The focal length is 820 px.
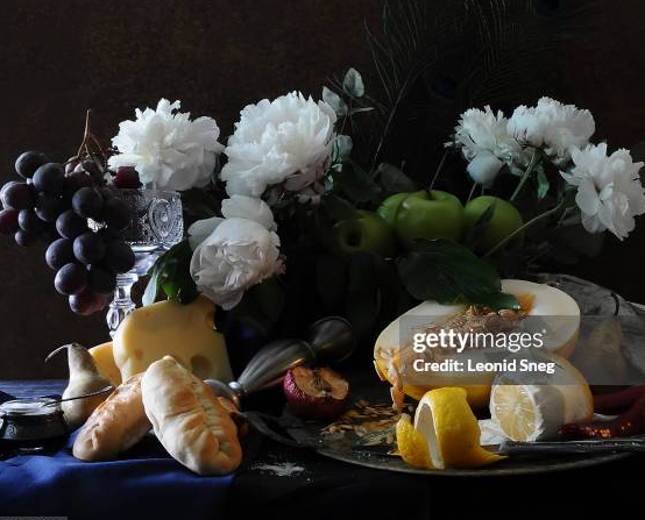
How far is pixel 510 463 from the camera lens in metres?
0.58

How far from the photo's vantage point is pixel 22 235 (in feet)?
2.61

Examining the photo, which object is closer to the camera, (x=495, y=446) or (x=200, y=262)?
(x=495, y=446)

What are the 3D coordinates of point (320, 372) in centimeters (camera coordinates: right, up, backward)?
(0, -10, -76)

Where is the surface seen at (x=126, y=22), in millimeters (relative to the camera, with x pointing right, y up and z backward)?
(-320, 388, -1338)

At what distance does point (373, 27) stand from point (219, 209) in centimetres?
54

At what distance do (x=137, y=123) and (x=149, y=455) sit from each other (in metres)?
0.40

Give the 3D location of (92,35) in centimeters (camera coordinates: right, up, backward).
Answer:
(-38, 37, -134)

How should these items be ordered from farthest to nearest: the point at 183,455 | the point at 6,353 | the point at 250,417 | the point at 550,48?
1. the point at 6,353
2. the point at 550,48
3. the point at 250,417
4. the point at 183,455

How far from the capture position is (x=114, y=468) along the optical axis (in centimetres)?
58

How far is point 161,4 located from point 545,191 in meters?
0.74

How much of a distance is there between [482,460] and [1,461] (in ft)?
1.16

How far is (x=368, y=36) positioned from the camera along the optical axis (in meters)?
1.29

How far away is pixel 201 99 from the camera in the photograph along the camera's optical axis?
4.42ft

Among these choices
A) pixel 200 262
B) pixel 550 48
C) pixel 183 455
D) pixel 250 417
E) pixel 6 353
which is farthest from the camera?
pixel 6 353

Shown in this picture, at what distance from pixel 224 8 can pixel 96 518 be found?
98 centimetres

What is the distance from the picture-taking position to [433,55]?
1.16 meters

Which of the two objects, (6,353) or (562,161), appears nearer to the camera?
(562,161)

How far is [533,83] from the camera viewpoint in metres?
1.24

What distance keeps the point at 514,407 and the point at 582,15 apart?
773mm

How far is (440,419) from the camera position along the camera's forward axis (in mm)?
575

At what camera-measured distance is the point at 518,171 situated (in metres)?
1.00

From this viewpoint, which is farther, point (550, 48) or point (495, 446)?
point (550, 48)
